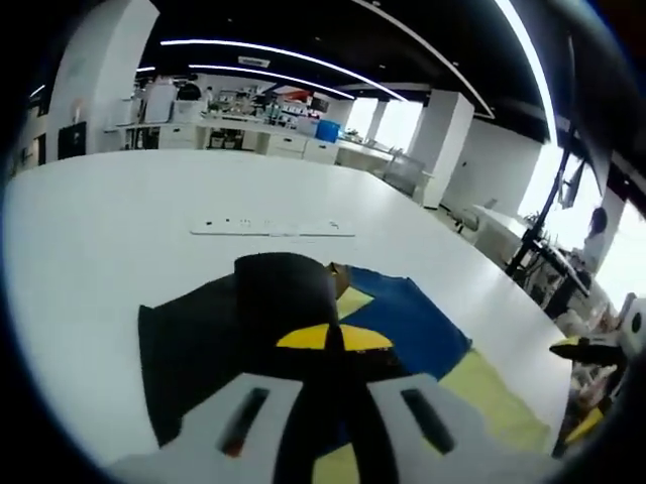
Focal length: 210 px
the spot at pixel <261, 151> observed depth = 7.4 feet
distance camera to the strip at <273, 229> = 1.1 feet
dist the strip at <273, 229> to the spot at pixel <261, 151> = 7.4 feet
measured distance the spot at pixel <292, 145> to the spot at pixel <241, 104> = 13.2 feet
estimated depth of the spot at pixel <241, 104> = 14.7 feet
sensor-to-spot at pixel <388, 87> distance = 15.7 feet
